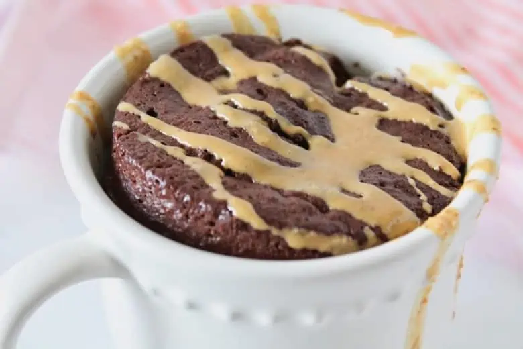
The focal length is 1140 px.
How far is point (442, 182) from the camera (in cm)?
25.7
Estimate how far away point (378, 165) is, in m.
0.257
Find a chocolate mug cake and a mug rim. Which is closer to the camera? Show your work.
Chocolate mug cake: at (280, 152), depth ≈ 25.6 cm
Mug rim: at (226, 262), depth ≈ 22.8 cm
Comparison: 22.8 < 25.6
Closer to the camera: mug rim
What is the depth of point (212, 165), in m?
0.249
